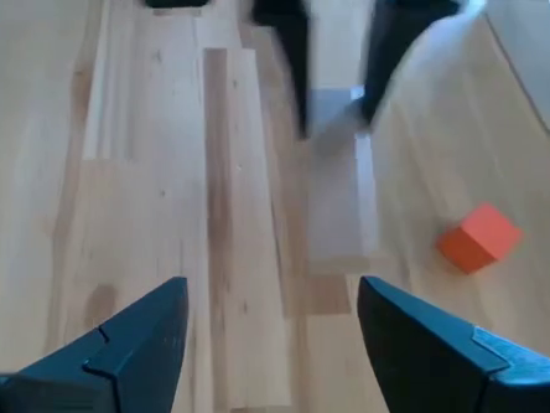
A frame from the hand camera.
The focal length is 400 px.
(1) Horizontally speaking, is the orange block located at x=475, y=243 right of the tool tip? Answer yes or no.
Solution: yes
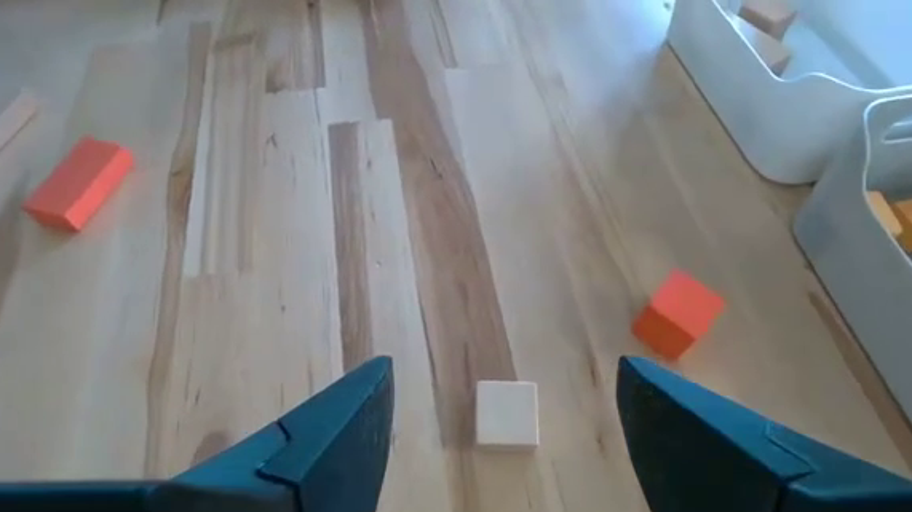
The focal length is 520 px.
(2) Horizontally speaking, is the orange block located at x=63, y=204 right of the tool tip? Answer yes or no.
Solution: no
